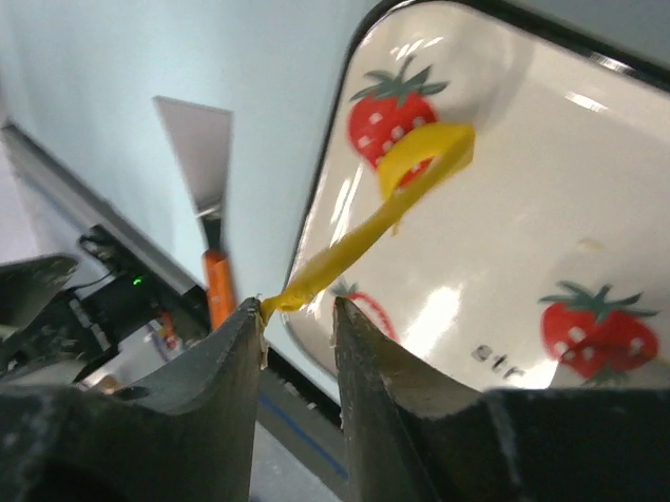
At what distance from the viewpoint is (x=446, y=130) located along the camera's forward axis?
0.204 metres

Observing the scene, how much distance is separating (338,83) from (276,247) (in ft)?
0.489

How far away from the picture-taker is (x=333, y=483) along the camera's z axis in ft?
1.553

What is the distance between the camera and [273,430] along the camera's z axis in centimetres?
49.7

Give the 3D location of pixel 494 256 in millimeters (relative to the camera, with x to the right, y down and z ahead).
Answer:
(77, 3, 228)

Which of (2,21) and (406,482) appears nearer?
(406,482)

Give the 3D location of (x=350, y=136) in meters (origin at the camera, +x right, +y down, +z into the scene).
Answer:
(0.008, -0.058, 0.232)

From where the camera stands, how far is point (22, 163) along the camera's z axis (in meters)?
0.579

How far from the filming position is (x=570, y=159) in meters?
0.185

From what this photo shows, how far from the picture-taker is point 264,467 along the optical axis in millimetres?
583

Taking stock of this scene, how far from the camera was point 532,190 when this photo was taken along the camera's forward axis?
200mm

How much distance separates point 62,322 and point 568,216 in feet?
1.402

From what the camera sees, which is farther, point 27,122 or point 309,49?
point 27,122

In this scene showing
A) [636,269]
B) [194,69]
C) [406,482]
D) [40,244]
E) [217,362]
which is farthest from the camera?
[40,244]

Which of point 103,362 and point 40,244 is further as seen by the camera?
point 40,244

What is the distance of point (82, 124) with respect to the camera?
0.424 meters

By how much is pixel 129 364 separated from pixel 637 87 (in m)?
0.758

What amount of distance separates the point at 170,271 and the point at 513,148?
14.61 inches

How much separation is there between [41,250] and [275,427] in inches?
21.42

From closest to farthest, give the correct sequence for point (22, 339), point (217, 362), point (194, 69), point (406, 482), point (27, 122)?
1. point (406, 482)
2. point (217, 362)
3. point (194, 69)
4. point (22, 339)
5. point (27, 122)

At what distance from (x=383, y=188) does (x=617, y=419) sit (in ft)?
0.700

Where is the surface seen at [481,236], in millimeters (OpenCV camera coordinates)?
(71, -7, 226)

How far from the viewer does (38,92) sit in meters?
0.448
